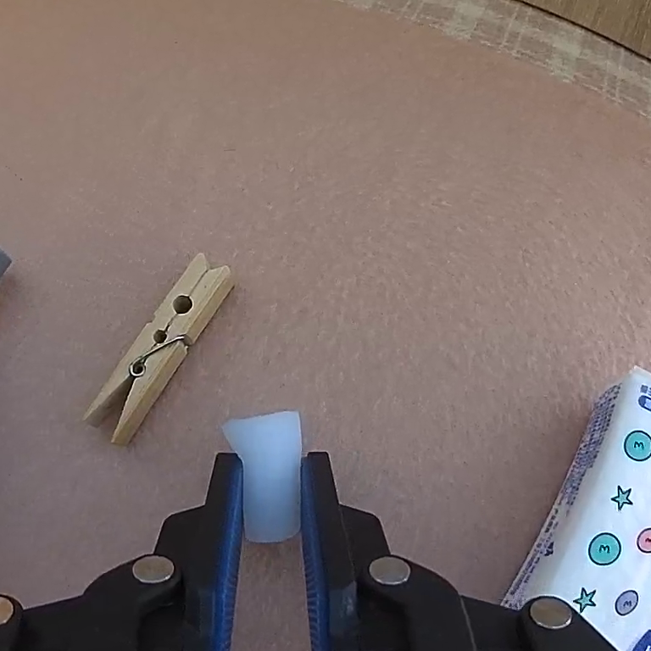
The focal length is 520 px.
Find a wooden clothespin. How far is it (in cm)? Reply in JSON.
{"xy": [159, 347], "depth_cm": 14.2}
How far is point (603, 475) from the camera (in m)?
0.099
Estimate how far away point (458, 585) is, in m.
0.119
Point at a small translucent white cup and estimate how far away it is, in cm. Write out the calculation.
Position in the image: (268, 474)
Endpoints: (260, 415), (280, 543)
Size in pixels = √((280 - 260)² + (543 - 415)²) = 130 px
Physical size ≈ 3.1 cm
Depth = focal length × physical size / size in pixels = 520 × 3.1 / 130 = 12.4 cm
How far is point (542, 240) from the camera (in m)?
0.149
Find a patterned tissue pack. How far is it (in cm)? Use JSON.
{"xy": [648, 525], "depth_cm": 9.0}
